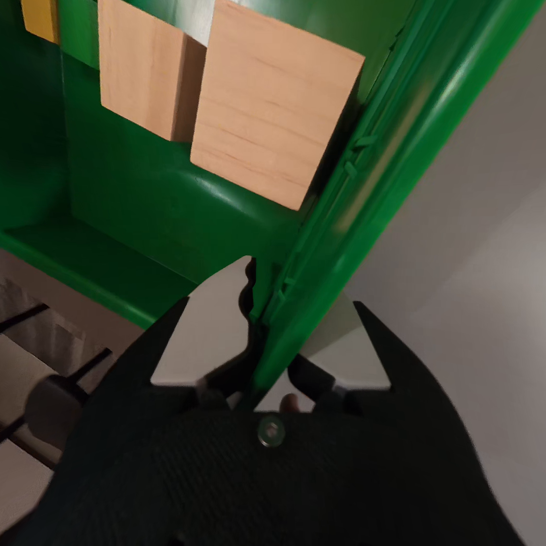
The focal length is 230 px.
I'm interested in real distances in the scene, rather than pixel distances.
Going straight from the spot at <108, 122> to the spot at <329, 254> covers 18.1 centimetres.
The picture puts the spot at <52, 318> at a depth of 173.4 centimetres.
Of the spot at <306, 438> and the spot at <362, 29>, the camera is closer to the spot at <306, 438>.
